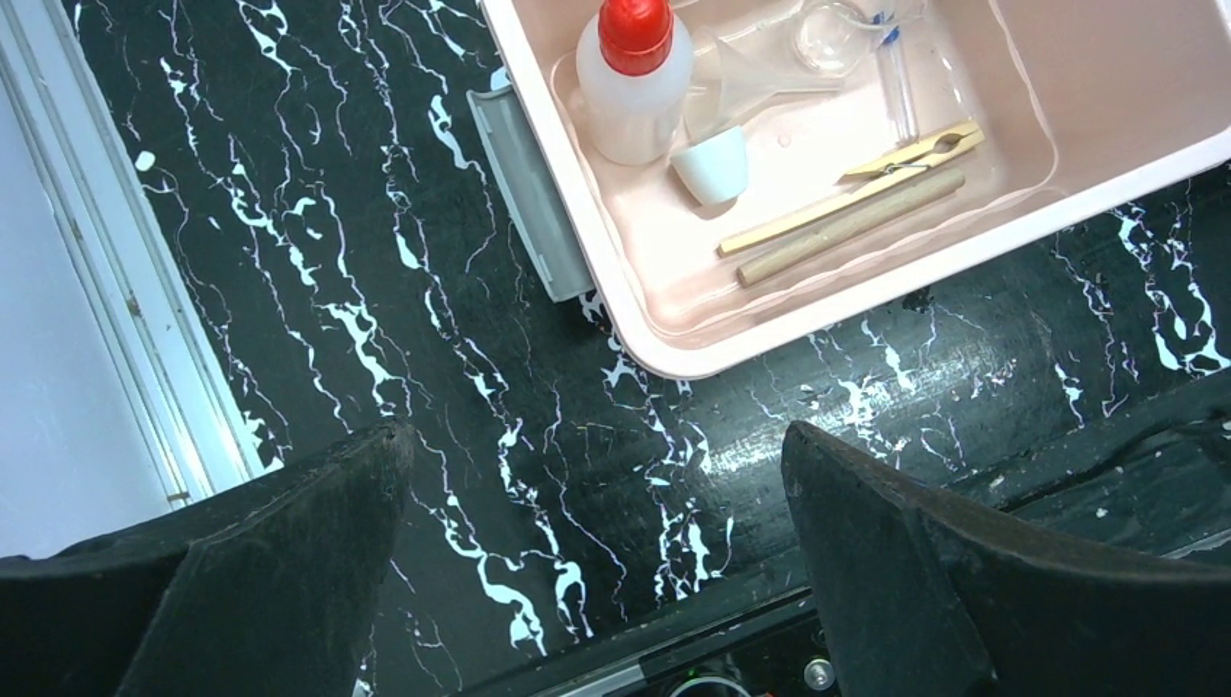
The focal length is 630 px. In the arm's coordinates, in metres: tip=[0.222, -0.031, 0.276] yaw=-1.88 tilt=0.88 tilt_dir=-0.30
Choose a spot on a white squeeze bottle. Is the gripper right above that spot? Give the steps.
White squeeze bottle: at (635, 50)
Spot straight below the gripper: (605, 383)
Offset right in the picture ≈ 0.015 m
Offset up in the picture ≈ 0.153 m
Picture right, in the arm's axes = (cos(yaw), sin(yaw)) = (cos(-1.88), sin(-1.88)) = (-0.304, -0.953)
Picture up, in the arm's axes = (-sin(yaw), cos(yaw)) = (0.953, -0.304)
Move = offset right × picture right + offset up × picture up = 0.015 × (-0.304, -0.953) + 0.153 × (0.953, -0.304) = (0.141, -0.061) m
Goal = tip + move = (0.222, -0.031) + (0.141, -0.061) = (0.363, -0.092) m
Length of the move = √(0.141² + (-0.061)²) = 0.154 m
Lined up (within 0.02 m)? 0.154 ≥ 0.02, so no
